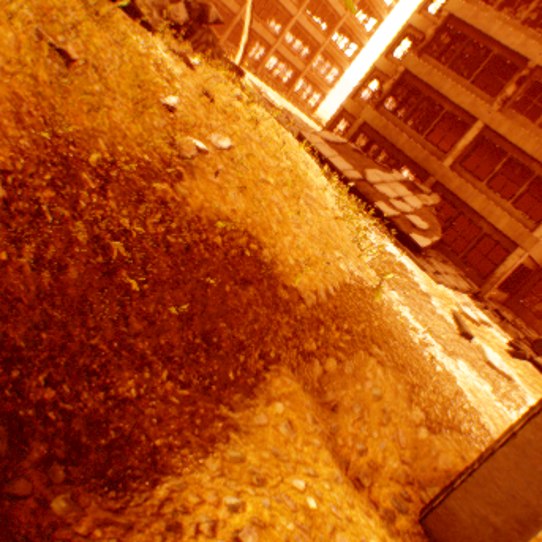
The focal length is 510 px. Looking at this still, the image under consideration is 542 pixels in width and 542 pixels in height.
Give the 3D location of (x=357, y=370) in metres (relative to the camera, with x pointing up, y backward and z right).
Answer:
(-1.76, -8.89, 1.57)

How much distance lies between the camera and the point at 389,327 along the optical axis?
32.7ft

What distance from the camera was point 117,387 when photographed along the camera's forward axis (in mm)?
5930

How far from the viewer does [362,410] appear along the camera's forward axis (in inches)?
340

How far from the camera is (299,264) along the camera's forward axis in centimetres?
906

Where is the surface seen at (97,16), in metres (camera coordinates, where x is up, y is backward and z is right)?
(3.50, -7.11, -2.36)

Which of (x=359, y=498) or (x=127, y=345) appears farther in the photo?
(x=359, y=498)

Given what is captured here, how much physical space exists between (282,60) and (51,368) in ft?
149

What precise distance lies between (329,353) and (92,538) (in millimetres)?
4935

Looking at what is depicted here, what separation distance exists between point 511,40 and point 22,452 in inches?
905

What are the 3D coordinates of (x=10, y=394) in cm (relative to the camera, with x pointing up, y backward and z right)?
(-111, -478, -232)

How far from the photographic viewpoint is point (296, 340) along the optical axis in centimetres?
838

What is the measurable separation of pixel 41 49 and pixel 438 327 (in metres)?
10.5

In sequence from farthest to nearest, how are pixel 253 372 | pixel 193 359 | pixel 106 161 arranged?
pixel 253 372
pixel 193 359
pixel 106 161

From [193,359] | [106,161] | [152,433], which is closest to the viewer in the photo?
[152,433]

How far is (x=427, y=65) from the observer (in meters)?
22.4

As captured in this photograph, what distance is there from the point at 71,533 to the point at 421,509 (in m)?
5.33

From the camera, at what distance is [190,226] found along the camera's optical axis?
746 cm

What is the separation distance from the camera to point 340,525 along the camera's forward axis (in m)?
6.44

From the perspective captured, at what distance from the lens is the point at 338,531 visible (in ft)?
20.7

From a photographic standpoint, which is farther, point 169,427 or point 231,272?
point 231,272

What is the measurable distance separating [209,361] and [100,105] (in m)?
3.68

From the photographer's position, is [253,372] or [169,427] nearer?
[169,427]
